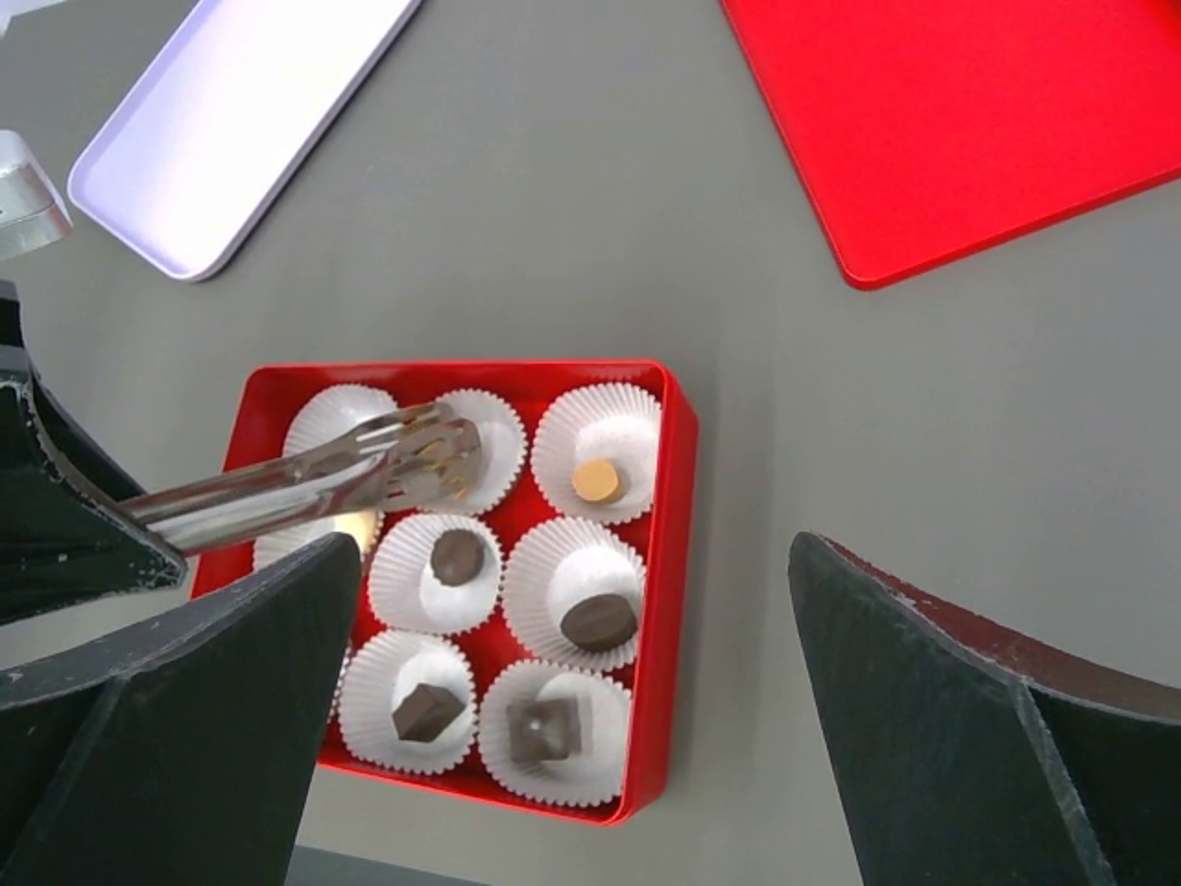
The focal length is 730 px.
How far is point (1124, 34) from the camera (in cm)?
36.8
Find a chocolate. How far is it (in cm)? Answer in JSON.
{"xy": [600, 622], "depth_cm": 34.7}
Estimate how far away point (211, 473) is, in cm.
47.6
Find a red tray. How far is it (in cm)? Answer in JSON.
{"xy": [277, 392], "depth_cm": 42.2}
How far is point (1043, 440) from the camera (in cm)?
32.7
